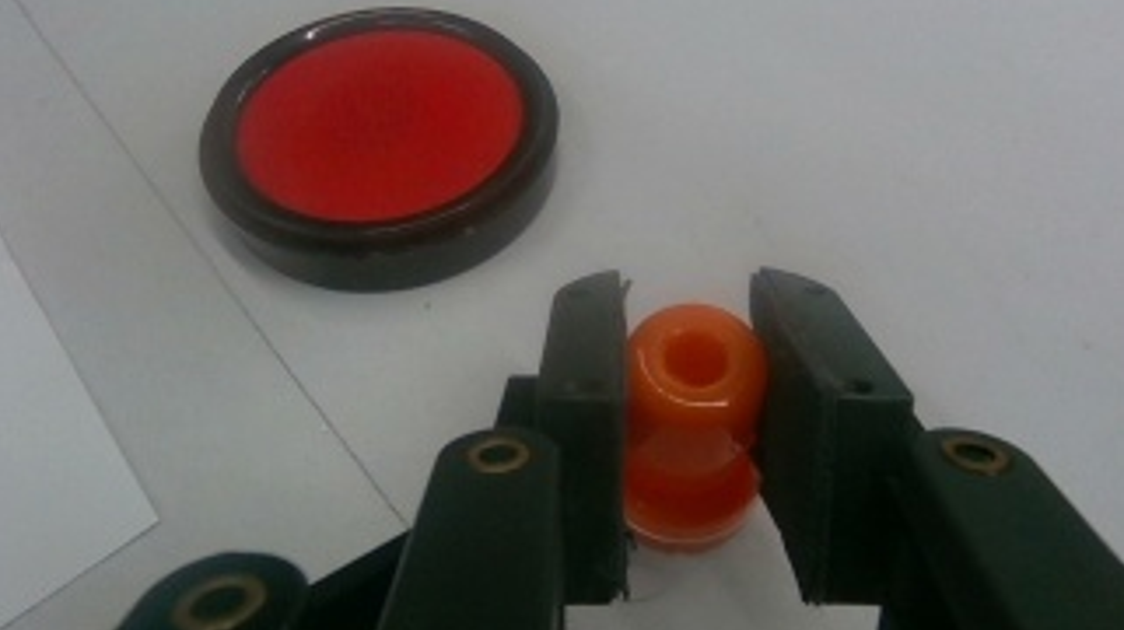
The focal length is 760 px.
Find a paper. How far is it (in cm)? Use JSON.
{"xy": [12, 495], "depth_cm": 11.7}
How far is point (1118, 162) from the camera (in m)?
0.168
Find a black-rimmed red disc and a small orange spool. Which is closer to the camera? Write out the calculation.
Black-rimmed red disc: at (379, 138), depth ≈ 14.8 cm
Small orange spool: at (698, 362), depth ≈ 9.5 cm
Depths: 9.5 < 14.8
Answer: small orange spool
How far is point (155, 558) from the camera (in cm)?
11.3
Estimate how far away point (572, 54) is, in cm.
18.2
